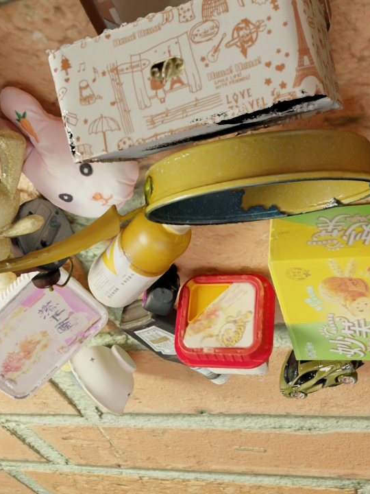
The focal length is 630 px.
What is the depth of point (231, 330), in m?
0.72
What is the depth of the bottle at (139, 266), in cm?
70.1
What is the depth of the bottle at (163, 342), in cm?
88.4
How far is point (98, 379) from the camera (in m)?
0.92
